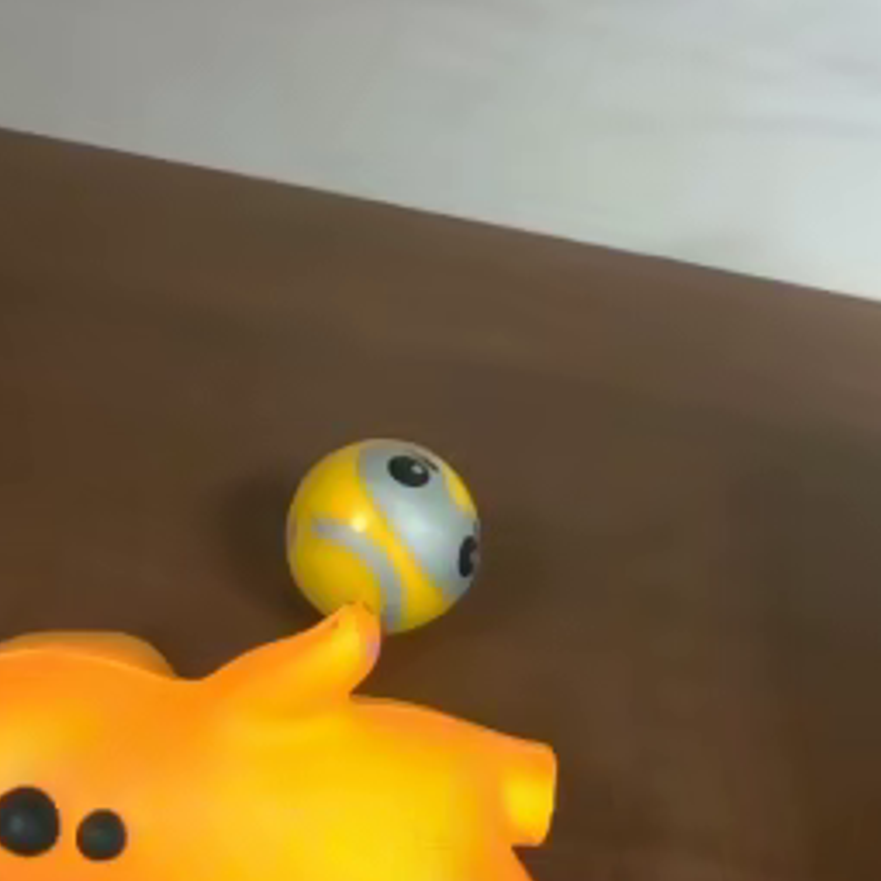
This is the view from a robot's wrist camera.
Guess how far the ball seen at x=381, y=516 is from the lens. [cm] roughly 30.7 centimeters
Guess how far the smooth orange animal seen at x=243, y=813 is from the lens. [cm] roughly 21.4 centimeters
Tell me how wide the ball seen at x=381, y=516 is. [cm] roughly 5.4 centimeters
